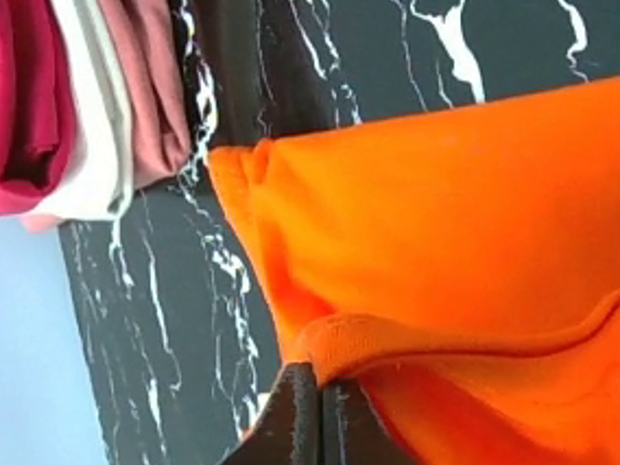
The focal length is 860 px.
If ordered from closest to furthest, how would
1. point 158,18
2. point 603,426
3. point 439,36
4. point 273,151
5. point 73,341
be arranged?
point 603,426 < point 439,36 < point 273,151 < point 158,18 < point 73,341

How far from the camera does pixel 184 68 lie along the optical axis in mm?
368

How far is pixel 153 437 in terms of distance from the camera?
19.14 inches

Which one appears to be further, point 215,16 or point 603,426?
point 215,16

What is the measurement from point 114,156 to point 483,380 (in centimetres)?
22.3

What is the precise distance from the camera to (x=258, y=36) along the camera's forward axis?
31.4 centimetres

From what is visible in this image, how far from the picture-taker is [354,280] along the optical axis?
0.27 m

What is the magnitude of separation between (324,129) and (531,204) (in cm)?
10.0

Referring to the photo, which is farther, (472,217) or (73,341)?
(73,341)

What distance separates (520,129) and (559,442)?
0.07 meters

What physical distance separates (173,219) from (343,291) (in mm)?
157

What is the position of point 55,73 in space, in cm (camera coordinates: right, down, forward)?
(-10.6, -6.6, 36.3)

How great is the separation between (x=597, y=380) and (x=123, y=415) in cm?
39.5

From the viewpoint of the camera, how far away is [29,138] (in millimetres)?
355

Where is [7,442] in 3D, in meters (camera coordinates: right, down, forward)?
(-0.210, 0.146, 0.591)

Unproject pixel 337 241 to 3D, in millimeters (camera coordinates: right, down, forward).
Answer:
(9, 3, 269)

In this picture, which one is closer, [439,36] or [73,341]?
[439,36]

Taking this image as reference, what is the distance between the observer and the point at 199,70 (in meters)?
0.36

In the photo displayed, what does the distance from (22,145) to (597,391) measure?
0.26 m

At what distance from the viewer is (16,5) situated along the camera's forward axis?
35.3 cm

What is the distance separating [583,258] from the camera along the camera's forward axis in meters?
0.20

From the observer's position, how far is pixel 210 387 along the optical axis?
40.7cm

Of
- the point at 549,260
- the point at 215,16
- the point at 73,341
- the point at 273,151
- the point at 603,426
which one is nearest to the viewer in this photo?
the point at 603,426
